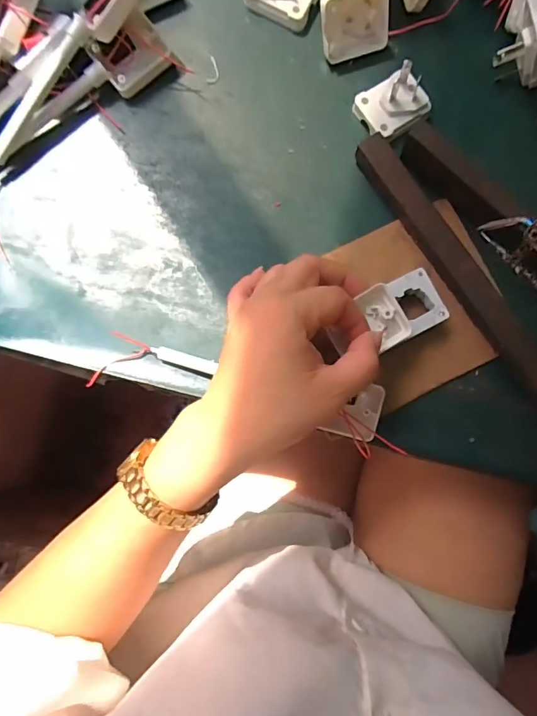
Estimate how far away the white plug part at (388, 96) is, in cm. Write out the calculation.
Edge pixels: (360, 121), (420, 77)
Physical size ≈ 5.2 cm
Size in the image = √((420 − 360)² + (121 − 77)²) = 74 px
Focal length ≈ 430 px
Depth = focal length × physical size ÷ size in the image = 430 × 5.2 ÷ 74 = 30.2 cm
